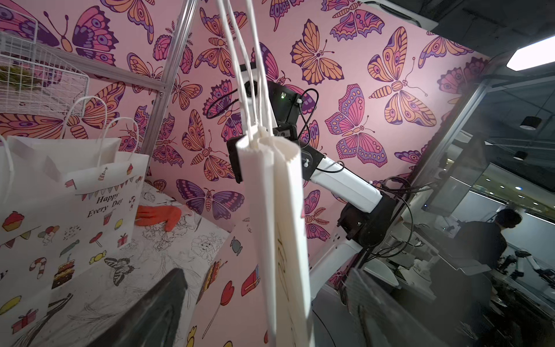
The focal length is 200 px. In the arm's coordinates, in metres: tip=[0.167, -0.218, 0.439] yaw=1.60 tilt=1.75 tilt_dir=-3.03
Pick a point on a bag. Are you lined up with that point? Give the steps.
Bag: at (288, 225)
Going straight down, the gripper lands: below the image
Gap right in the image ≈ -0.011 m
Gap up in the image ≈ -0.022 m (as if seen from straight overhead; perspective puts the point's pixel above the landing spot)
Image right, in the arm's axes = (cos(yaw), sin(yaw)) = (cos(1.60), sin(1.60)) = (-0.029, 1.000)
Image up, in the arm's axes = (-sin(yaw), cos(yaw)) = (-1.000, -0.029)
Move = gap right × image right + gap up × image up = -0.011 × (-0.029, 1.000) + (-0.022) × (-1.000, -0.029) = (0.022, -0.010) m
New position = tip + move = (0.167, -0.218) + (0.022, -0.010) = (0.189, -0.228) m
Length of the move = √(0.022² + (-0.010)²) = 0.024 m
Lined up (within 0.02 m)? 0.024 ≥ 0.02, so no
